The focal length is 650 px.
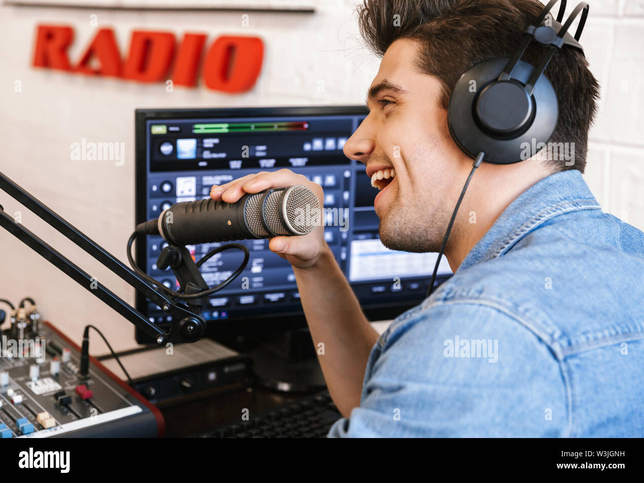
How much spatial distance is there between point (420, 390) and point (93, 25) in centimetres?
209

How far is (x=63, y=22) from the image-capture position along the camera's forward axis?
7.59 ft

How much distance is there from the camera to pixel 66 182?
243 centimetres

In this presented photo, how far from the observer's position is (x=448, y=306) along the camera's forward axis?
21.4 inches

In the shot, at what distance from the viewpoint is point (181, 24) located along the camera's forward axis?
74.3 inches

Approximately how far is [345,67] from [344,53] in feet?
0.11

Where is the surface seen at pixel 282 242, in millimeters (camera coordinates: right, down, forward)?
(-53, 1, 855)

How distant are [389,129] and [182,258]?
30cm

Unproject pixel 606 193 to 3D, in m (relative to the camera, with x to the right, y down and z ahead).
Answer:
(0.53, -0.09, 1.21)

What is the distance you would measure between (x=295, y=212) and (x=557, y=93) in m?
0.36

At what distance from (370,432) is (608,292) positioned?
0.25 metres

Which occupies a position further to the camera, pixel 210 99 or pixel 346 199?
pixel 210 99

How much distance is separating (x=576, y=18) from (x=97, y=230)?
5.65 feet

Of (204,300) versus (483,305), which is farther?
(204,300)

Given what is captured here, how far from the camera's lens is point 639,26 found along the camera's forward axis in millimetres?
1120

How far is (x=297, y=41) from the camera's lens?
5.27ft

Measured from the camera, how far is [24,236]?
0.66m

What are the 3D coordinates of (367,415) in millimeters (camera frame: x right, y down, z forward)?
(37, 142, 532)

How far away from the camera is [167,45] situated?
1901mm

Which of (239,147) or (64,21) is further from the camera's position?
(64,21)

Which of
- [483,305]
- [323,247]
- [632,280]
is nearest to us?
[483,305]

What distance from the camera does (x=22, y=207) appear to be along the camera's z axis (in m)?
2.59

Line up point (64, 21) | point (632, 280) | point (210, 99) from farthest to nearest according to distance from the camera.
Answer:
point (64, 21)
point (210, 99)
point (632, 280)
